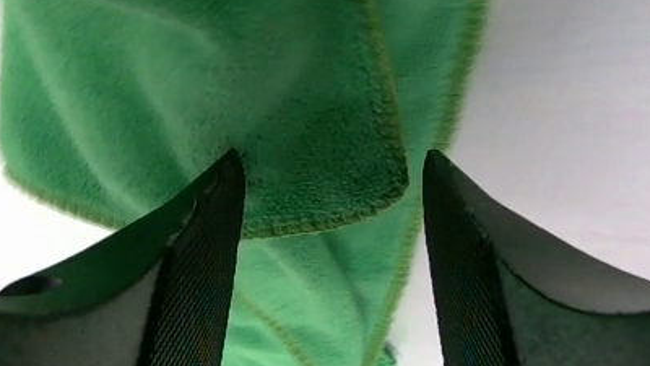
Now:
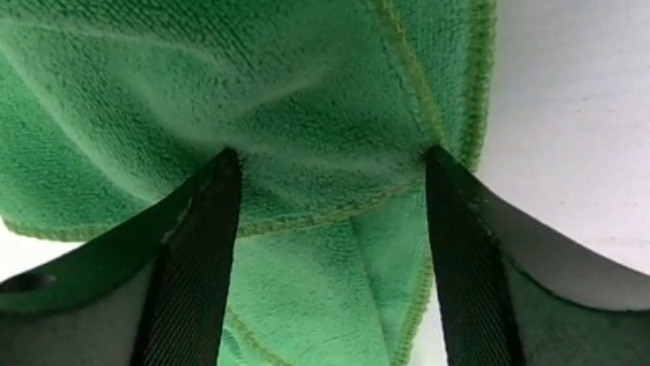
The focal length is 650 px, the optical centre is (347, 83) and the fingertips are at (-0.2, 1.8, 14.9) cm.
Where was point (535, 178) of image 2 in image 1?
[525, 171]
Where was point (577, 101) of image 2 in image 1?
[570, 100]
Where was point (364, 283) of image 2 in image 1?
[346, 252]
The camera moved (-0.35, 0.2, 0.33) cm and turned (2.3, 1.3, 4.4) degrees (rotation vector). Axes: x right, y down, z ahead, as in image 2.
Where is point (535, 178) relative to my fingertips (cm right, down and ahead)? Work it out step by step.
In image 1: (525, 171)
Lens distortion: small
Without the rotation = (525, 171) rotated by (-2.3, -1.3, -4.4) degrees = (517, 184)
Disparity in x = 517 − 535 = -18 px
Pixels from centre = 517 − 347 = 170 px
Depth = (focal length × move right − pixels from centre × move ahead) ÷ disparity = (650 × (-0.35) − 170 × 0.33) ÷ (-18) = (-227.5 − 56.1) ÷ (-18) = -283.6 ÷ (-18) = 15.8 cm
Right of the camera = (x − centre x) × depth ÷ focal length = (535 − 347) × 15.8 ÷ 650 = 4.6 cm
Down from the camera = (y − centre y) × depth ÷ focal length = (178 − 83) × 15.8 ÷ 650 = 2.3 cm
From the fingertips = (right, down, depth) − fingertips = (4.6, 2.3, 15.8) − (-0.2, 1.8, 14.9) = (4.8, 0.5, 0.9) cm
Between the fingers? maybe
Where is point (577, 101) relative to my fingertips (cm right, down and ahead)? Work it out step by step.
In image 1: (570, 100)
Lens distortion: small
Without the rotation = (570, 100) rotated by (-2.3, -1.3, -4.4) degrees = (556, 109)
Disparity in x = 556 − 577 = -21 px
Pixels from centre = 556 − 347 = 209 px
Depth = (focal length × move right − pixels from centre × move ahead) ÷ disparity = (650 × (-0.35) − 209 × 0.33) ÷ (-21) = (-227.5 − 68.97) ÷ (-21) = -296.47 ÷ (-21) = 14.1 cm
Right of the camera = (x − centre x) × depth ÷ focal length = (577 − 347) × 14.1 ÷ 650 = 5.0 cm
Down from the camera = (y − centre y) × depth ÷ focal length = (101 − 83) × 14.1 ÷ 650 = 0.4 cm
From the fingertips = (right, down, depth) − fingertips = (5.0, 0.4, 14.1) − (-0.2, 1.8, 14.9) = (5.2, -1.4, -0.8) cm
Between the fingers? no
